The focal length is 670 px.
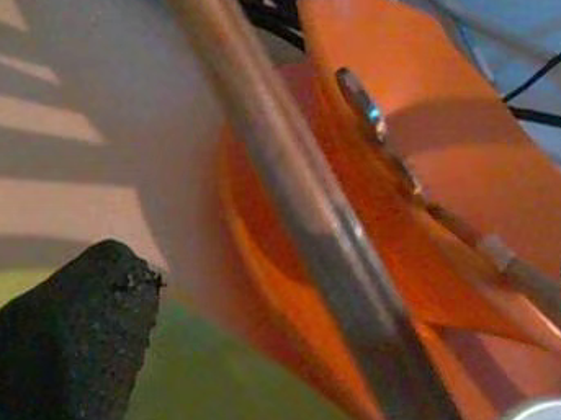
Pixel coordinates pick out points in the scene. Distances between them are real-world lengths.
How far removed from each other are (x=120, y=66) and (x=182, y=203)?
0.061m

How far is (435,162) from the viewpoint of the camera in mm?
320

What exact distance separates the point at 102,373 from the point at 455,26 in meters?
0.379

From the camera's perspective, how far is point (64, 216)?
0.188 metres

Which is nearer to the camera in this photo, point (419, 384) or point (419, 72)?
point (419, 384)

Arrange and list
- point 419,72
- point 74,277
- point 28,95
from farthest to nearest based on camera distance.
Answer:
1. point 419,72
2. point 28,95
3. point 74,277

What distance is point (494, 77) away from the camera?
415 mm

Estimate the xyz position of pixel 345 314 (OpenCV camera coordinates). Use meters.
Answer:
(0.010, 0.016, 0.100)

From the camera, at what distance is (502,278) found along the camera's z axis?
19.6 cm

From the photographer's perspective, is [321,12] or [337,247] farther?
[321,12]

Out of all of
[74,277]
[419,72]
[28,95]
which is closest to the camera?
[74,277]

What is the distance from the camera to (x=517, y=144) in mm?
332

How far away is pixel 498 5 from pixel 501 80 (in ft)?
0.150

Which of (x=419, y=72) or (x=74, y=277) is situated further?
(x=419, y=72)

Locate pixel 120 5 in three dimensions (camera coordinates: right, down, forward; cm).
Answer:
(-6.2, -8.0, 26.4)

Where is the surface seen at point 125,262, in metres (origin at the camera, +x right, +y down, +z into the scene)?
(-0.022, 0.008, 0.095)

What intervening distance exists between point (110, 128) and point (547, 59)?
0.292 meters

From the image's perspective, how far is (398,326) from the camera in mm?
99

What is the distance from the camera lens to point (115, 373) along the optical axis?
0.086 meters

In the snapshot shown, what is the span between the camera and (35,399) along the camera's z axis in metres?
0.068

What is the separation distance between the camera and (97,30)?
0.246m

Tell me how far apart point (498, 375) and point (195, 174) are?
161 millimetres

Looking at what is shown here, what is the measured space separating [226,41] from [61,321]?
0.052 meters
